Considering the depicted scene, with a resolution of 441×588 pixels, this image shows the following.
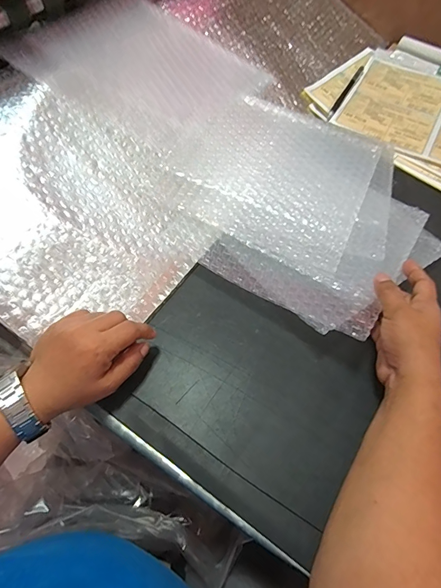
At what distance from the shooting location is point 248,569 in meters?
0.429

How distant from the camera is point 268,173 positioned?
1.591ft

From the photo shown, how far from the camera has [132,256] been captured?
0.433 meters

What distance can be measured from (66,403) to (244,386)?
16.6 cm

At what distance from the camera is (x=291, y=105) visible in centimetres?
59.1

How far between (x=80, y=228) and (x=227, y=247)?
165mm

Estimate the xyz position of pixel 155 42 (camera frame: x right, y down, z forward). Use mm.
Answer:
(-88, -340, 521)

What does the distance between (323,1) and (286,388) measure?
0.724 metres

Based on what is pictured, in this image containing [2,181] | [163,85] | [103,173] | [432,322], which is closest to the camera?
[432,322]

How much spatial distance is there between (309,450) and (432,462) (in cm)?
10.2

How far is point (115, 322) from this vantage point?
0.358m

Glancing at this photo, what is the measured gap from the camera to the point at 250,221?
1.478ft

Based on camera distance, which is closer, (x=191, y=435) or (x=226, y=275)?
(x=191, y=435)

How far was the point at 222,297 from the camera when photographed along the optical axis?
43.8 cm

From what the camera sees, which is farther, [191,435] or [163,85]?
[163,85]

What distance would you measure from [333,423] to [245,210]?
0.828ft

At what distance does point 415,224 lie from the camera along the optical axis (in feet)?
1.543

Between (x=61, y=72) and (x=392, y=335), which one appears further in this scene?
(x=61, y=72)

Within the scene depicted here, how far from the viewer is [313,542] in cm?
31.1

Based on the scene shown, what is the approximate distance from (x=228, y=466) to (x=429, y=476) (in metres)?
0.163

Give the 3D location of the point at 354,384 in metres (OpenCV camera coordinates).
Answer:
(0.135, 0.092, 0.390)

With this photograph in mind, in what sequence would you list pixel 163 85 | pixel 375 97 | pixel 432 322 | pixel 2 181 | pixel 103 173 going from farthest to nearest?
pixel 375 97 → pixel 163 85 → pixel 103 173 → pixel 2 181 → pixel 432 322

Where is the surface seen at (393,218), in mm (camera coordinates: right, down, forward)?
(209, -91, 466)
